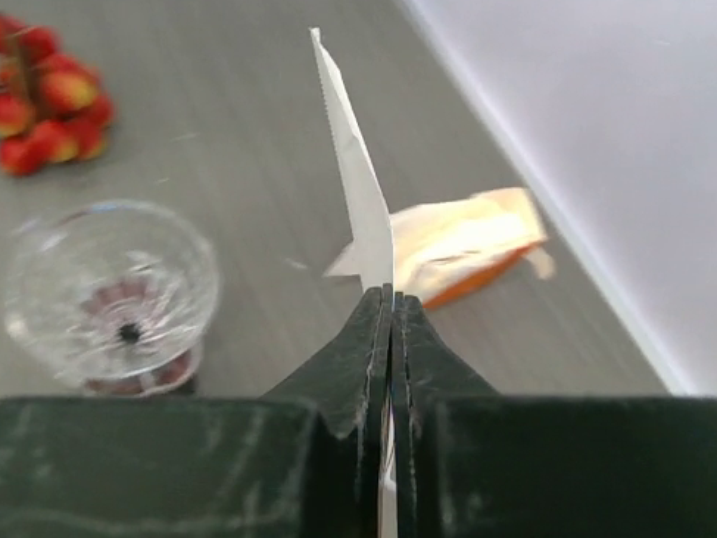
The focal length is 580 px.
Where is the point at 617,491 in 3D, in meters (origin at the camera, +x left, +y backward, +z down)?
(-0.014, -0.031, 0.012)

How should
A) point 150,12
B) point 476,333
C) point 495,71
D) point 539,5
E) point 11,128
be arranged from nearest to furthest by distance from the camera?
point 11,128 < point 476,333 < point 539,5 < point 150,12 < point 495,71

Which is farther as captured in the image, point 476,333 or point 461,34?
point 461,34

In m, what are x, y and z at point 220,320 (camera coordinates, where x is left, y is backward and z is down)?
(0.126, -0.544, 0.047)

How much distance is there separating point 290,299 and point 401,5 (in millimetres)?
510

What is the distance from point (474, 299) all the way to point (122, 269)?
375 mm

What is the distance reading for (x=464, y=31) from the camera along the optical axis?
2.550ft

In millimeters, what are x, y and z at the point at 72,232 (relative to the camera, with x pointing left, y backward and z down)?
(163, -341, -21)

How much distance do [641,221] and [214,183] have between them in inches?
18.67

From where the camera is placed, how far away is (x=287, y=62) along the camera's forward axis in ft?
2.353

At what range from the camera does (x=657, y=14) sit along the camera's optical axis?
0.538m

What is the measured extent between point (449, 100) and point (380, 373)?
723 millimetres

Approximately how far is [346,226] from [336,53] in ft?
0.869

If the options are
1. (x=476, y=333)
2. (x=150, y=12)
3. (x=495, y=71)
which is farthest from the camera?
(x=495, y=71)

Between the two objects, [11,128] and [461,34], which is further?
[461,34]

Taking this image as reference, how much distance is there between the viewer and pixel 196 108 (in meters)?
0.648

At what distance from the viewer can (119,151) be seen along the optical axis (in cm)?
59.9

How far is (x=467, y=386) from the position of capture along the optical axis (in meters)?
0.086

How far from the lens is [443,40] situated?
814mm

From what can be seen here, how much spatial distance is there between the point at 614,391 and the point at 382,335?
578 mm

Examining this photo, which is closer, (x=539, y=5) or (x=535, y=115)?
(x=539, y=5)

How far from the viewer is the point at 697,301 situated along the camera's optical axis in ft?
1.983

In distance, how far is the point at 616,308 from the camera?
2.201ft
